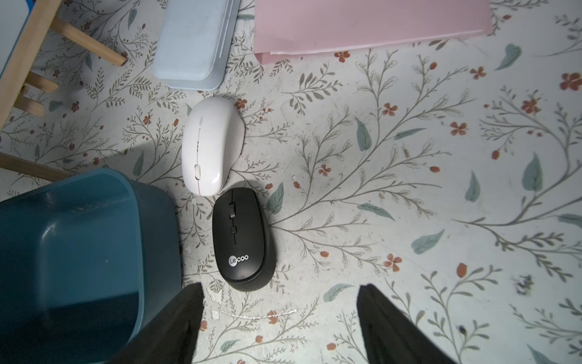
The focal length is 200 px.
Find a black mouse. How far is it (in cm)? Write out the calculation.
Location: (245, 257)
Edge pixels: (214, 247), (270, 232)
Size in pixels = sqrt((270 - 214)^2 + (247 - 232)^2) = 58 px
Actual size ≈ 5.9 cm
Distance = focal length * actual size / size in pixels = 200 * 5.9 / 58 = 20.3 cm
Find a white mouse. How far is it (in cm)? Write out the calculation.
Location: (213, 138)
Edge pixels: (182, 142), (241, 151)
Size in pixels = sqrt((241 - 182)^2 + (151 - 142)^2) = 60 px
Actual size ≈ 6.6 cm
Distance = focal length * actual size / size in pixels = 200 * 6.6 / 60 = 22.0 cm
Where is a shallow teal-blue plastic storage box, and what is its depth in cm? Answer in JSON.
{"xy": [91, 276], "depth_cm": 26.6}
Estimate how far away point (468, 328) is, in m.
0.172
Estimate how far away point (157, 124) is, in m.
0.280
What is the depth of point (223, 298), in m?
0.225
